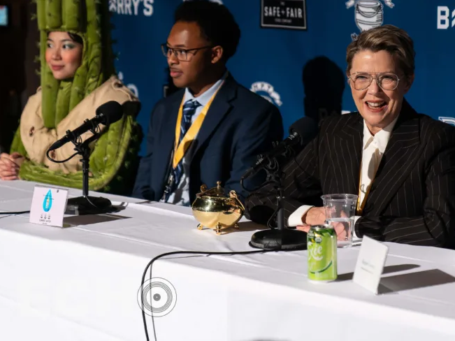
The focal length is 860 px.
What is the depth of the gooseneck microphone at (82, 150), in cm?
285.7
